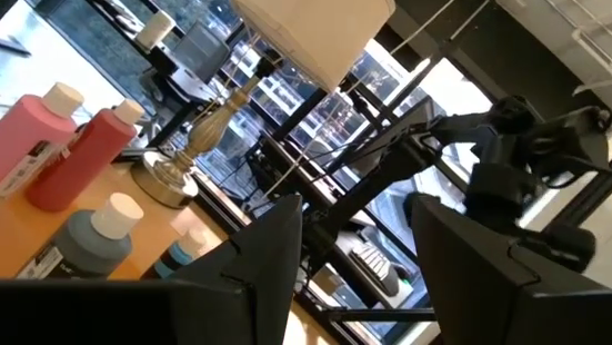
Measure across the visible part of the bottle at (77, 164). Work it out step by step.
True span ≈ 16.9 cm
Edges: (38, 206), (136, 103)
Apparent span = √((136 - 38)² + (206 - 103)²) = 142 px
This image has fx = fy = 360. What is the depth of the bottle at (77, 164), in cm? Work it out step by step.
Distance = focal length · true span / apparent span = 360 · 16.9 / 142 = 42.8 cm
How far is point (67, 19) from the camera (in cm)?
348.7
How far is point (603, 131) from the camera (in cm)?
38.9
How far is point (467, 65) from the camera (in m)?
3.59
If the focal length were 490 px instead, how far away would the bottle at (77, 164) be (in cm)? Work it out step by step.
Distance = focal length · true span / apparent span = 490 · 16.9 / 142 = 58.3 cm
